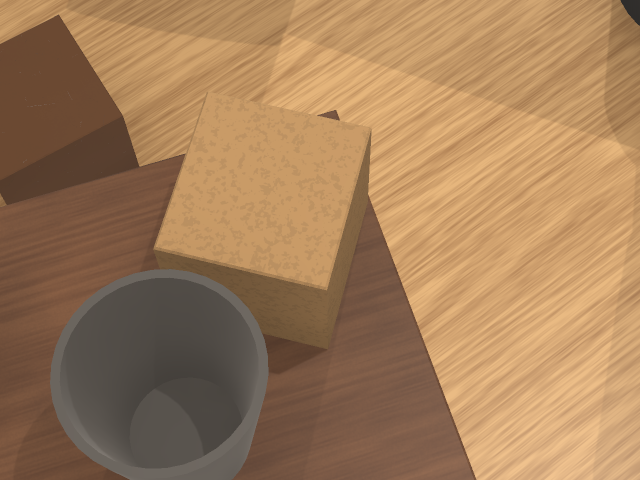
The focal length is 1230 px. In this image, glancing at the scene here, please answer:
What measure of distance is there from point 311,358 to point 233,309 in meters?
0.08

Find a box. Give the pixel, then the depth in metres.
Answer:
[270,211], 0.422 metres

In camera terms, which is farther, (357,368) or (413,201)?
(413,201)

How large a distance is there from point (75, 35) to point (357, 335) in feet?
0.78

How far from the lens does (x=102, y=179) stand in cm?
49.9

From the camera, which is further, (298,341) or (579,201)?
(579,201)

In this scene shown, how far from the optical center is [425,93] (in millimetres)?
591

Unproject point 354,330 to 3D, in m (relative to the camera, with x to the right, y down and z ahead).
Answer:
(0.013, 0.035, 0.472)

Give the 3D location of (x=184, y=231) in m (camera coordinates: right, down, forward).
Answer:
(-0.046, -0.003, 0.420)

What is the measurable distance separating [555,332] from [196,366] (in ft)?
0.57

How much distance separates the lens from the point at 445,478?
1.470ft

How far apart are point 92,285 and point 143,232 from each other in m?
0.03

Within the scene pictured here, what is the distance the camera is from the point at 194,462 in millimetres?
372

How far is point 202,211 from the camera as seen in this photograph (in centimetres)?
42.3

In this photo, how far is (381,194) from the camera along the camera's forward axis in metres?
0.57

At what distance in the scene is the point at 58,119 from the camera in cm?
51.9

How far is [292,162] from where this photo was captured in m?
0.43

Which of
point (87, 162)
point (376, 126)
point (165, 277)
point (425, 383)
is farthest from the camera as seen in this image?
point (376, 126)
